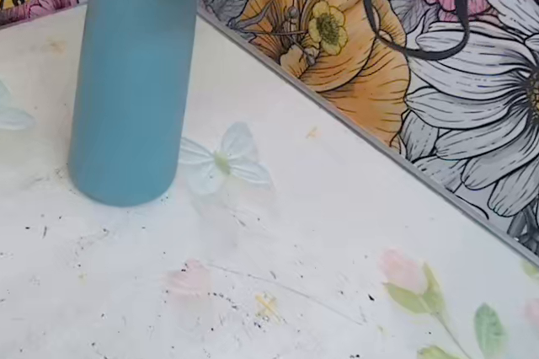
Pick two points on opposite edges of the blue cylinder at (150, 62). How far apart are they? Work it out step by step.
Real size ~ 8.4 cm
Edge pixels: (80, 54), (189, 67)
Apparent size = sqrt((189 - 80)**2 + (67 - 54)**2) = 110 px
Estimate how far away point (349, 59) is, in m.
0.721
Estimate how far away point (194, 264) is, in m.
0.474
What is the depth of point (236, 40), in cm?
77.9
